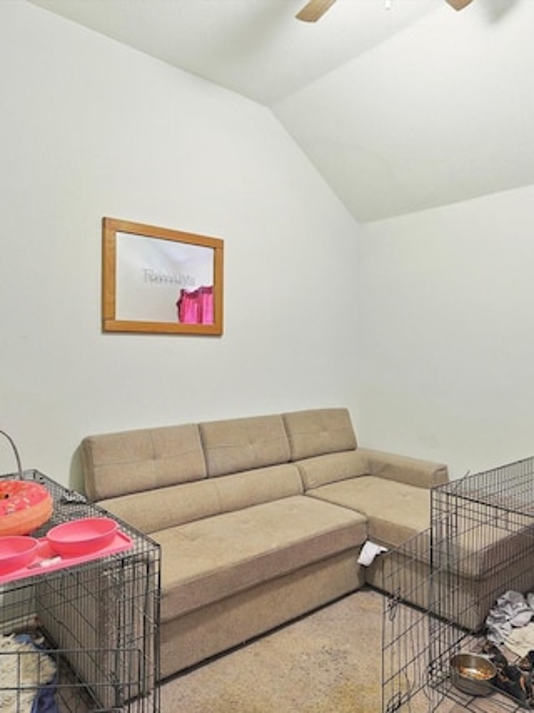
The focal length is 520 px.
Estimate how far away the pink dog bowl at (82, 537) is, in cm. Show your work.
Endpoints: (48, 545), (119, 527)
Actual size ≈ 21.0 cm
Apparent size = sqrt((119 - 48)^2 + (545 - 527)^2) = 73 px
Distance = focal length * actual size / apparent size = 520 * 21.0 / 73 = 149.6 cm
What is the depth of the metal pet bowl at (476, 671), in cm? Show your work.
Endpoints: (449, 673), (497, 673)
Actual size ≈ 18.8 cm
Apparent size = 497 - 449 = 48 px
Distance = focal length * actual size / apparent size = 520 * 18.8 / 48 = 203.7 cm
